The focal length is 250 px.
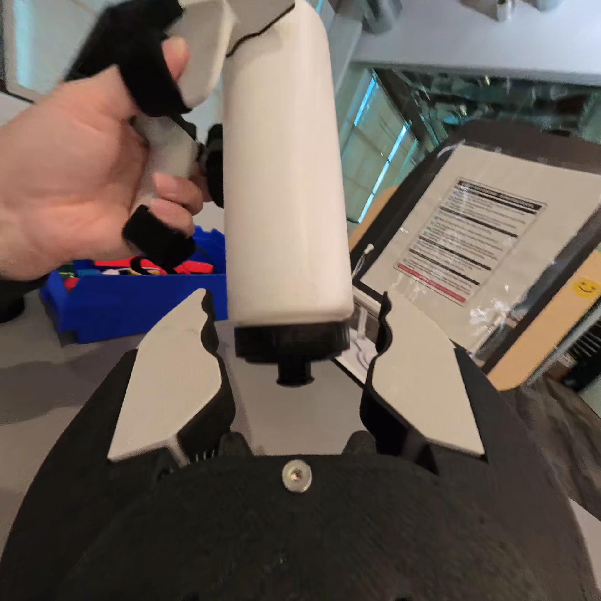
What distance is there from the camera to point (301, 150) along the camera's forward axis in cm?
12.4

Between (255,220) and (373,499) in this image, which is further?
(255,220)

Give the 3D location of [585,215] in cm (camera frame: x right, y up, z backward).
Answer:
(37.0, 11.1, -32.8)

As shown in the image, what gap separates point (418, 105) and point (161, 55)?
4.923 meters

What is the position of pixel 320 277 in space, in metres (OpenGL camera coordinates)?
(0.009, 0.010, -0.116)

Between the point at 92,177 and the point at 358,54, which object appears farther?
the point at 358,54

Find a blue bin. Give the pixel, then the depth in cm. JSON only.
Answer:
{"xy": [130, 302], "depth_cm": 30.8}

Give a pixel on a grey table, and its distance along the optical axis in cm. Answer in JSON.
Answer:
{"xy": [48, 367], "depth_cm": 26.4}

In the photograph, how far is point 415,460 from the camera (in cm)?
6.3

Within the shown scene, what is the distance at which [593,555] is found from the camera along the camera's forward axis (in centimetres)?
33.3

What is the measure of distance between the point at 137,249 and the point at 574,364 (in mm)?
5387

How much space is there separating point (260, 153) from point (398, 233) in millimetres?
380

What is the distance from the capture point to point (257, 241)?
120mm

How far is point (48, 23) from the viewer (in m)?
1.664

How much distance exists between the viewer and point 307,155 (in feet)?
0.409

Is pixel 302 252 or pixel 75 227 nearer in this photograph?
pixel 302 252

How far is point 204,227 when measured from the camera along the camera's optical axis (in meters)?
3.100

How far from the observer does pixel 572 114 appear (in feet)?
9.571

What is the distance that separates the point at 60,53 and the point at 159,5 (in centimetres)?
278.0
